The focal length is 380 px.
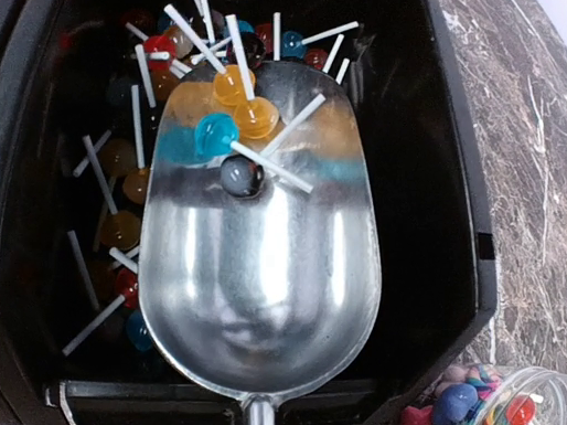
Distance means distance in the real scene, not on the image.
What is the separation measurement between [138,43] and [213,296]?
0.108 m

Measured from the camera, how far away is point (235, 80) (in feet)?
0.389

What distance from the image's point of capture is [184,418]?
0.292ft

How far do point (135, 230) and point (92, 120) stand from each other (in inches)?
1.59

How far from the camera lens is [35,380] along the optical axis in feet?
0.215

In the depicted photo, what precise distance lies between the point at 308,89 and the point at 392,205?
0.048 meters

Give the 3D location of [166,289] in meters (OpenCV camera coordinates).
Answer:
(-0.030, 0.020, 0.092)

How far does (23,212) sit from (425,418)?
0.168 meters

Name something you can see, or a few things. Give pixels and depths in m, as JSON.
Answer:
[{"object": "metal scoop", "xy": [260, 266], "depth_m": 0.102}]

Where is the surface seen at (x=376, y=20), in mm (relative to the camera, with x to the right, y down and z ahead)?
(37, -75, 132)

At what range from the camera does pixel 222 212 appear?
107 millimetres

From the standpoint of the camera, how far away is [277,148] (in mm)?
116

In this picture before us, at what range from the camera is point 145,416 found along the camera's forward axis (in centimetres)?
8.5

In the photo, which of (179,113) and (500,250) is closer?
(179,113)

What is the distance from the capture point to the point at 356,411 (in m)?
0.107

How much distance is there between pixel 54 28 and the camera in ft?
0.215

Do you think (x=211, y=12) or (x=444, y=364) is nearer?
(x=444, y=364)

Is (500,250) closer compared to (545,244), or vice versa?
(500,250)
